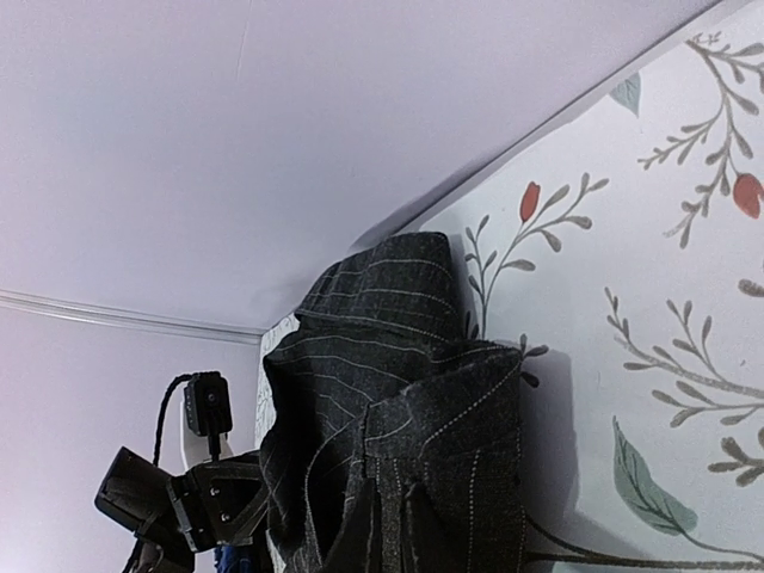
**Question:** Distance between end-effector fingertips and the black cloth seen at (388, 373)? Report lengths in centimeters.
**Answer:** 5.3

